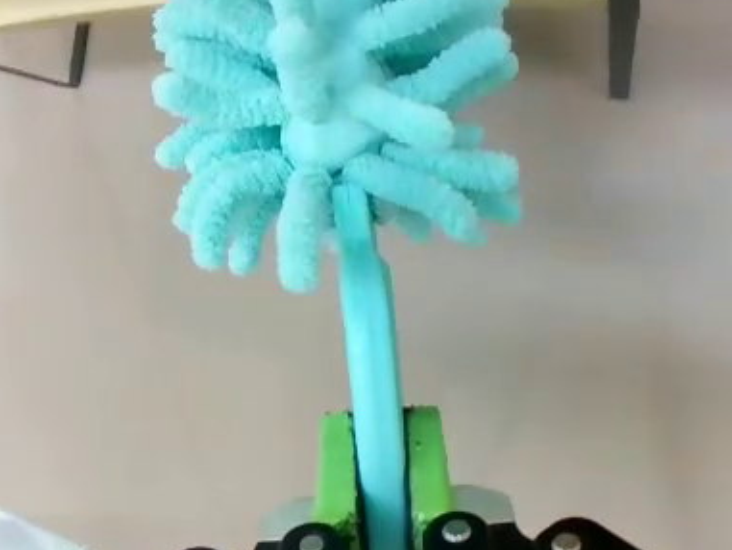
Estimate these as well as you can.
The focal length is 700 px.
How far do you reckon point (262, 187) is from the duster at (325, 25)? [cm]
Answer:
3 cm
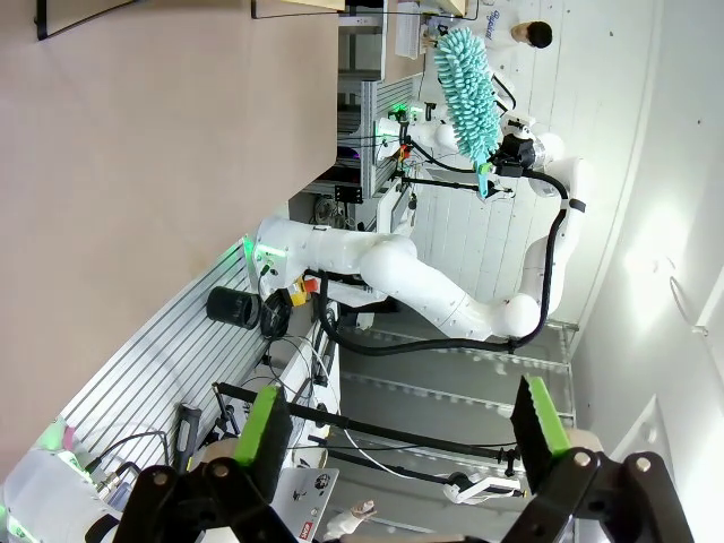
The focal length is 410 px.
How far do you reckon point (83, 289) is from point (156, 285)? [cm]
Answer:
14 cm
